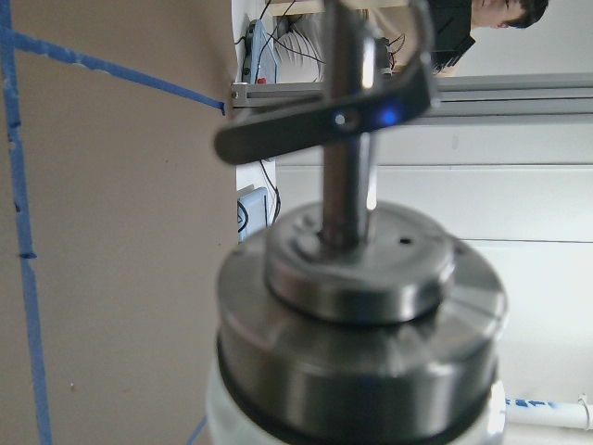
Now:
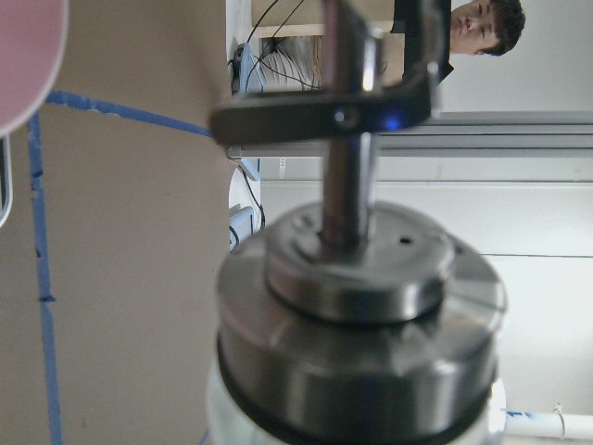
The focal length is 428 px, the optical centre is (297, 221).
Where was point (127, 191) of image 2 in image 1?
[119, 153]
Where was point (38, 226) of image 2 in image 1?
[17, 180]
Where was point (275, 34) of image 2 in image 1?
[287, 11]
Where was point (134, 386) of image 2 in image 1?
[130, 354]
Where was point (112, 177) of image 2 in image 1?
[102, 137]
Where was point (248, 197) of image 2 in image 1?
[262, 178]
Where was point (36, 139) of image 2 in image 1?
[13, 88]
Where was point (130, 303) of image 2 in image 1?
[124, 269]
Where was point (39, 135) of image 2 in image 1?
[16, 84]
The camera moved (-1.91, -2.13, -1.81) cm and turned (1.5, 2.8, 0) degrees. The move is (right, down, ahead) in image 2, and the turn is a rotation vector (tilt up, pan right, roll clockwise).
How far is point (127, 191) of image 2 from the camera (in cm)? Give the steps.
In image 1: (119, 153)
Lens distortion: small
With the camera's turn undone = (119, 153) rotated by (-1.5, -2.8, 0) degrees = (95, 163)
Shift in x = 95 − 127 = -32 px
Pixels from centre = 95 − 297 = -202 px
Depth = (focal length × move right − pixels from centre × move ahead) ÷ shift = (428 × (-1.91) − (-202) × (-1.81)) ÷ (-32) = (-817.48 − 365.62) ÷ (-32) = -1183.1 ÷ (-32) = 37.0 cm
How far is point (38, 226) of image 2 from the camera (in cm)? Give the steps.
In image 1: (17, 180)
Lens distortion: small
With the camera's turn undone = (17, 180) rotated by (-1.5, -2.8, 0) degrees = (-13, 190)
Shift in x = -13 − 38 = -51 px
Pixels from centre = -13 − 297 = -310 px
Depth = (focal length × move right − pixels from centre × move ahead) ÷ shift = (428 × (-1.91) − (-310) × (-1.81)) ÷ (-51) = (-817.48 − 561.1) ÷ (-51) = -1378.58 ÷ (-51) = 27.0 cm
